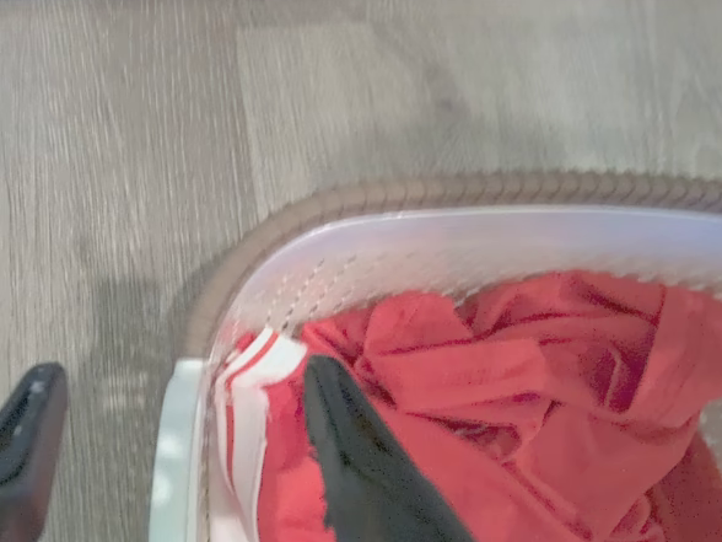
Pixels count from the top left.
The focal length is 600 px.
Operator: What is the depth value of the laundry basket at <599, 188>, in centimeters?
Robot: 24.0 cm
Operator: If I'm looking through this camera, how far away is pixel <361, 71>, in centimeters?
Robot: 38.8 cm
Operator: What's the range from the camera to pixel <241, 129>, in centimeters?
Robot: 35.7 cm
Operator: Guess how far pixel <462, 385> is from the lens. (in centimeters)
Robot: 27.8 cm
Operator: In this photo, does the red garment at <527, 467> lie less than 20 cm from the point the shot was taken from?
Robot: nope
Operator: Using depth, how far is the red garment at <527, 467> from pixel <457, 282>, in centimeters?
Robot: 8.7 cm
